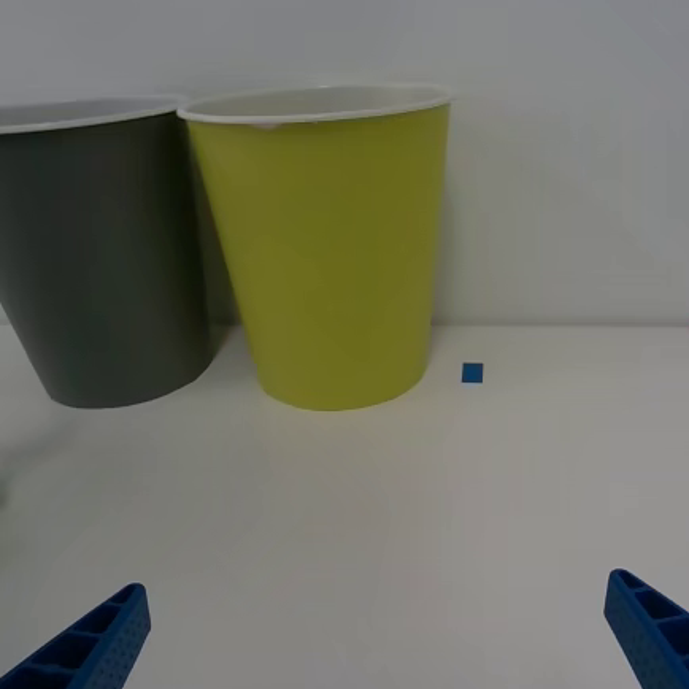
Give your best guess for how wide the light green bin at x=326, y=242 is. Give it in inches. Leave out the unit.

7

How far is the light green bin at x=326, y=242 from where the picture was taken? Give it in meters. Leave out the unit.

0.44

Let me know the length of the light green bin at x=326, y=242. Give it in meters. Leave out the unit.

0.28

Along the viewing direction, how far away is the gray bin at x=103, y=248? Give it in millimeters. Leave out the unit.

487

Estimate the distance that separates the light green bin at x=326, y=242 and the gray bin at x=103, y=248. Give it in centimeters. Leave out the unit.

18

